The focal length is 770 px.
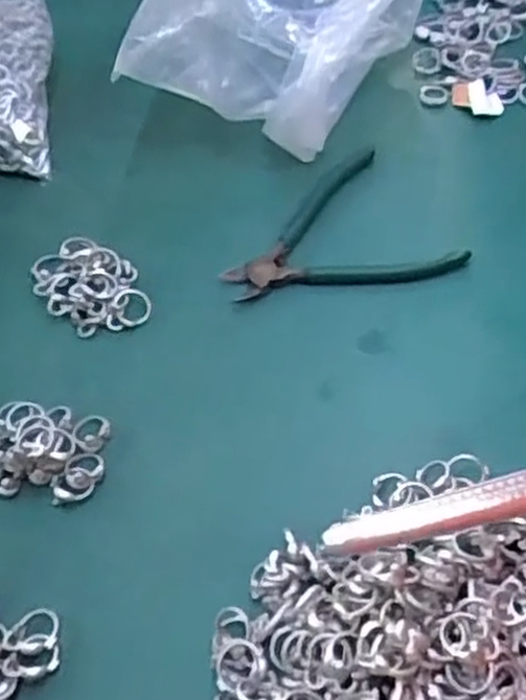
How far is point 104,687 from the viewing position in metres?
0.368

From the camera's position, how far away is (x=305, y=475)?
1.328ft

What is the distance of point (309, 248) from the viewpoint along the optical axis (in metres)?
0.483

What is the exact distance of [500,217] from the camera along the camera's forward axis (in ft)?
1.599

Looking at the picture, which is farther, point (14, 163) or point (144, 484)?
point (14, 163)

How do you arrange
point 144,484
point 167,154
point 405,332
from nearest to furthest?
point 144,484 → point 405,332 → point 167,154

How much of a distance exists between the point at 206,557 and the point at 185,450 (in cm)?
6.0

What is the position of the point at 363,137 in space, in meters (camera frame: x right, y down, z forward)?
(0.071, -0.151, 0.543)

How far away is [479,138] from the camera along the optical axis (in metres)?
0.526

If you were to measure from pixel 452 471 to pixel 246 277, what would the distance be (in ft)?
0.594

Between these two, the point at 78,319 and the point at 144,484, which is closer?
the point at 144,484

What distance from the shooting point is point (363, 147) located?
1.760 ft

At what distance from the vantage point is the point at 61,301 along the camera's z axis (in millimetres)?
484

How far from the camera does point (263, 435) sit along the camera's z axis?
16.70 inches

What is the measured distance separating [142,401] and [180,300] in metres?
0.075

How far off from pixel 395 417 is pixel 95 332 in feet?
0.624

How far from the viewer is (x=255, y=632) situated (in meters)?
0.358

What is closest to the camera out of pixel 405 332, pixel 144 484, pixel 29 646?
pixel 29 646

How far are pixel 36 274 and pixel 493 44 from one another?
0.368 meters

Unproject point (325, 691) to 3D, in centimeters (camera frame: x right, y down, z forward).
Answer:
(2.7, 14.5, 32.9)

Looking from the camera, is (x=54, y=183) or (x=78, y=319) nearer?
(x=78, y=319)

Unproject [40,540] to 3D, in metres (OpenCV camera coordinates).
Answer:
(-0.114, 0.098, 0.407)

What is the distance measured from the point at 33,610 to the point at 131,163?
338mm
